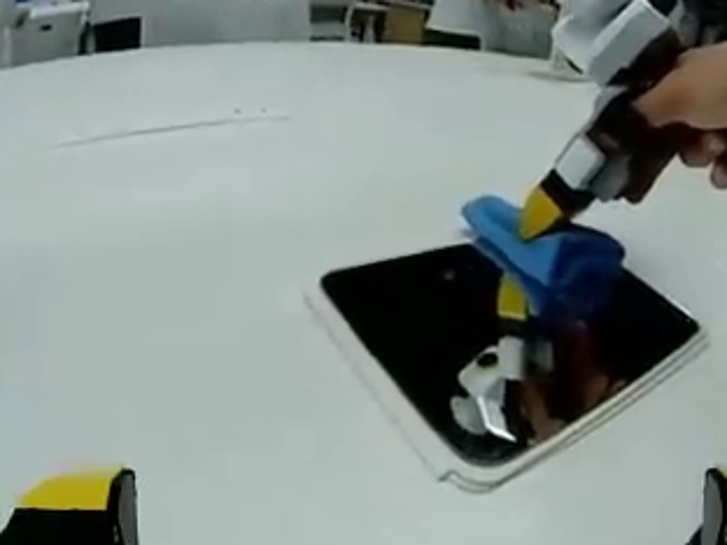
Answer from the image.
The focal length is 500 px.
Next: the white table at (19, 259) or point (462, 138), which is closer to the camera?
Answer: the white table at (19, 259)
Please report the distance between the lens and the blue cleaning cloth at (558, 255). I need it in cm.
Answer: 30.8 centimeters
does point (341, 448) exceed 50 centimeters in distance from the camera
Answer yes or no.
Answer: no
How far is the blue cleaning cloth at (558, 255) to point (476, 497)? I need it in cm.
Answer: 17.8 centimeters
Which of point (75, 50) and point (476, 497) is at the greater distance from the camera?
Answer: point (75, 50)
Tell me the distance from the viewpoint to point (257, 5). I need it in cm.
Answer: 107.7 centimeters
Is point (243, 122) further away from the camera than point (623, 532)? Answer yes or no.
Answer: yes
